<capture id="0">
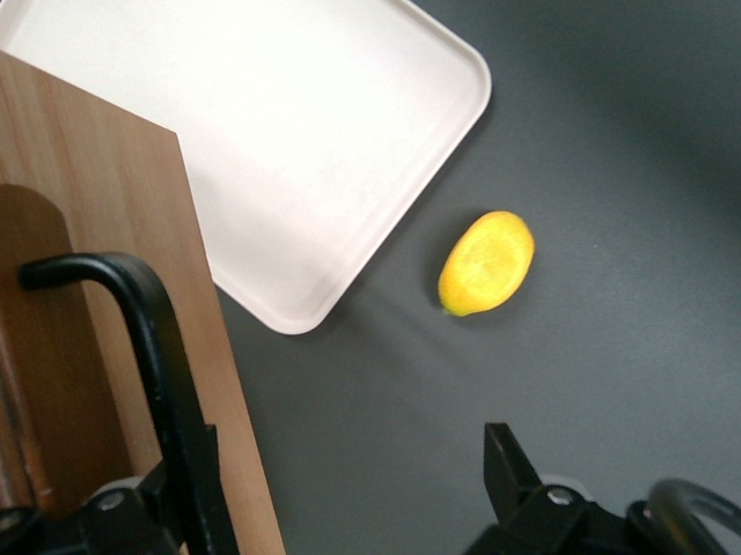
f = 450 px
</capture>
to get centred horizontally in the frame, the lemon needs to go left.
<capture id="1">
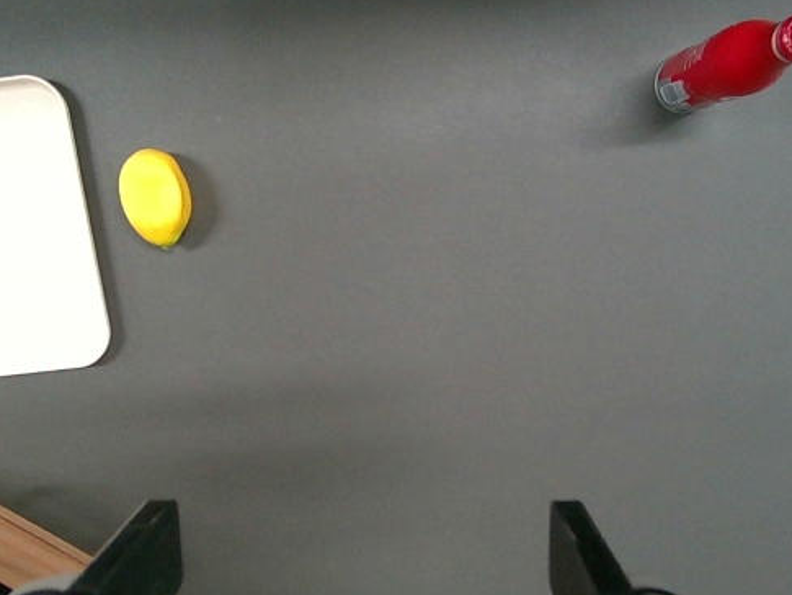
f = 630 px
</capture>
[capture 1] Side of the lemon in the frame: left.
